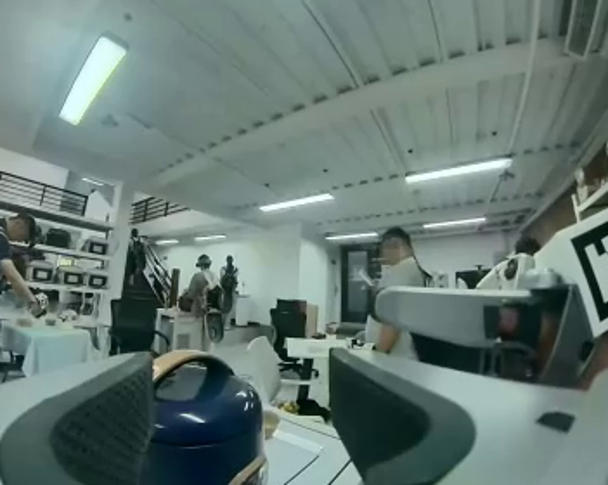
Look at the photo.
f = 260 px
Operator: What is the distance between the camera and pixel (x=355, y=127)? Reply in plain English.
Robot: Estimated at 2.61 m.
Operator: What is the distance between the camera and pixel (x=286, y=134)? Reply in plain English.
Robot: Depth: 2.43 m.
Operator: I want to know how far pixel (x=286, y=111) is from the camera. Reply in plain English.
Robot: Roughly 2.32 m.
